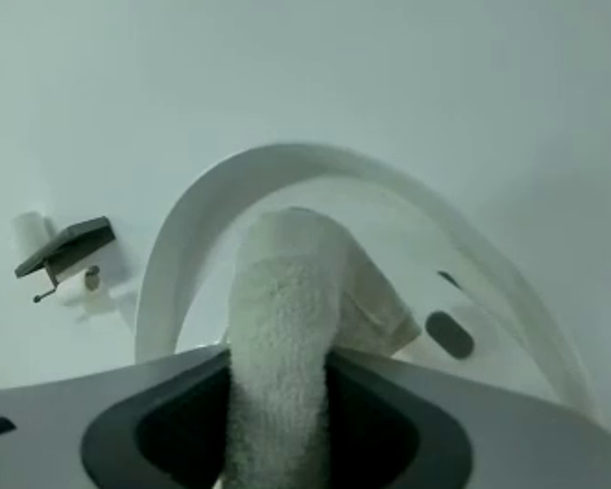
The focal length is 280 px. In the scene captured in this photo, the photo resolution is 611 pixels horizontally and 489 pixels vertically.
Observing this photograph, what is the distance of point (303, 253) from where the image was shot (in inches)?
3.93

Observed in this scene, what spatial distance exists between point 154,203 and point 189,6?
33.4 cm

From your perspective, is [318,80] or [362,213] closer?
[362,213]

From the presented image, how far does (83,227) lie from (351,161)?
0.464 metres

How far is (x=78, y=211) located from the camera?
0.468m

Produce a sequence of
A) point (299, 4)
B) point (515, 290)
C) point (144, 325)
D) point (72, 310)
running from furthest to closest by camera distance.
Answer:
point (72, 310) > point (299, 4) > point (144, 325) > point (515, 290)

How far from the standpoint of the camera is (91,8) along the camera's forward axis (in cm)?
34.1

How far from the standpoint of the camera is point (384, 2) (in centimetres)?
29.0

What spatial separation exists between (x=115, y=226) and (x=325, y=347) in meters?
0.518

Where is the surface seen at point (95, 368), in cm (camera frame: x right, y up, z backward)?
(-54.6, -34.5, -60.4)

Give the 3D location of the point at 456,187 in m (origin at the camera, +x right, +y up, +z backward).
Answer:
(0.203, 0.073, -0.348)

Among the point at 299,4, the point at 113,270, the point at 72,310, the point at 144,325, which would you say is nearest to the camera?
the point at 144,325

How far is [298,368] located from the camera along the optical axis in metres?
0.091

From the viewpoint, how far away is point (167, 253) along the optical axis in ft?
0.826

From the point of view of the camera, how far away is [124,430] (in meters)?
0.049

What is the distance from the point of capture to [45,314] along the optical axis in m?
0.597

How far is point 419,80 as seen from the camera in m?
0.316

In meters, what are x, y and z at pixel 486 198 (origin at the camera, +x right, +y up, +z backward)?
(0.246, 0.057, -0.344)

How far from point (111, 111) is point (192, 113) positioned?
180 mm

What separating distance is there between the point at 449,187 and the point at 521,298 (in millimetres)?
202

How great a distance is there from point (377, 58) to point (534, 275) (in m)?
0.379

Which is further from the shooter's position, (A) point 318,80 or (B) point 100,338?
(B) point 100,338

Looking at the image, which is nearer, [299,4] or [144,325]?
[144,325]
